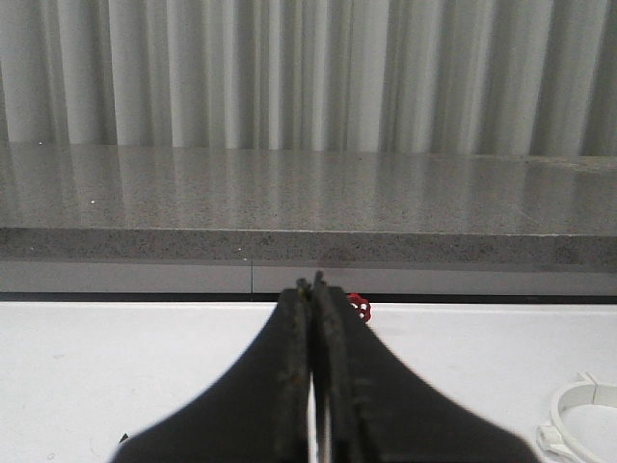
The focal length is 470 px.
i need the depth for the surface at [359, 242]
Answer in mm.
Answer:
around 582 millimeters
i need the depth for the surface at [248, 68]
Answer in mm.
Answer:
around 1023 millimeters
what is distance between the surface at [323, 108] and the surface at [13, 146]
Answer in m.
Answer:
around 0.719 meters
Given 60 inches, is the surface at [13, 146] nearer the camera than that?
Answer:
yes
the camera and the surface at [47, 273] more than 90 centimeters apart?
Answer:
no
